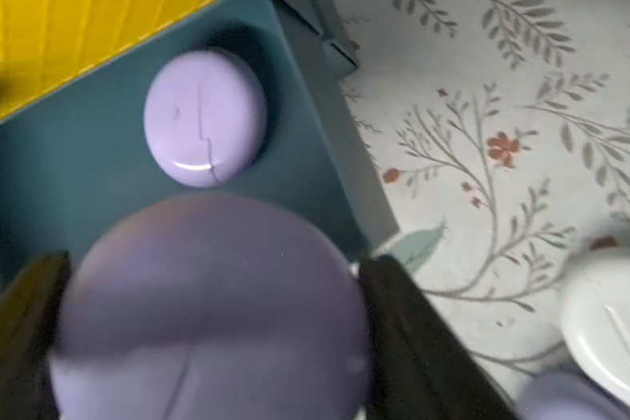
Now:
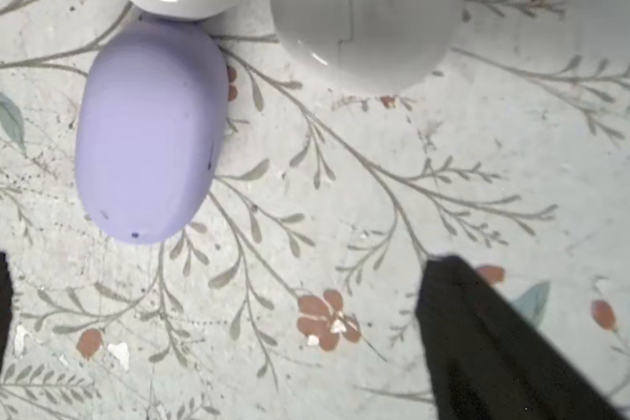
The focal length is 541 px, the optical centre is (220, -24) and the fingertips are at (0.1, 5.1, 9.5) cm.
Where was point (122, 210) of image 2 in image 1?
out of view
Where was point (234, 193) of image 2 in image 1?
out of view
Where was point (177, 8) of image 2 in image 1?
[627, 395]
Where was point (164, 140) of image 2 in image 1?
out of view
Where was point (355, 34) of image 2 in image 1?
out of view
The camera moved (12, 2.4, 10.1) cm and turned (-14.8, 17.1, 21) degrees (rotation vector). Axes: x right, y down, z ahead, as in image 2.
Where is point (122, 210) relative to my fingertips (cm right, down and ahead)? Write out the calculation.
In image 1: out of view, so can't triangulate
Depth ≈ 14.6 cm
Right of the camera ≈ -2.6 cm
Down from the camera ≈ 5.9 cm
Offset = (right, down, depth) - fingertips = (-2.6, 5.9, 14.6) - (0.1, 5.1, 9.5) = (-2.7, 0.8, 5.1) cm
If I closed now, would that point be between the fingertips? no
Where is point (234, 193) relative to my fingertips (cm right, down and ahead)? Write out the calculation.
In image 1: out of view, so can't triangulate
Depth ≈ 16.8 cm
Right of the camera ≈ 0.4 cm
Down from the camera ≈ 6.3 cm
Offset = (right, down, depth) - fingertips = (0.4, 6.3, 16.8) - (0.1, 5.1, 9.5) = (0.3, 1.2, 7.3) cm
If I closed now, would that point be between the fingertips? no
